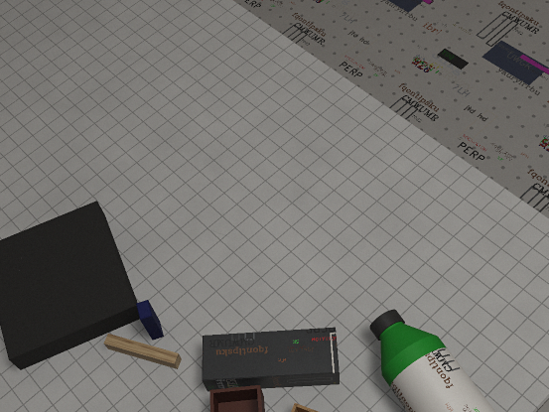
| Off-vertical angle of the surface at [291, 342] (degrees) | 90 |
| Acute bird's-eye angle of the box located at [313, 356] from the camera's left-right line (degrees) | 2 |
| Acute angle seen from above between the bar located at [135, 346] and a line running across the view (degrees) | 18 |
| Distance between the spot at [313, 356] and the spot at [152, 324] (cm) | 15.7 |
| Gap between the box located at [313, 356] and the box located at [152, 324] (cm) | 4.7 |
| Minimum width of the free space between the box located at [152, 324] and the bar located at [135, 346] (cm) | 1.0 |
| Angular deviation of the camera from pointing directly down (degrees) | 33 |
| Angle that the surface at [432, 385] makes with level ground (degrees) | 15 |
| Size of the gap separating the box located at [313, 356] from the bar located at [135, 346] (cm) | 2.6 |
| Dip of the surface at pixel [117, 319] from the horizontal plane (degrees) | 89 |
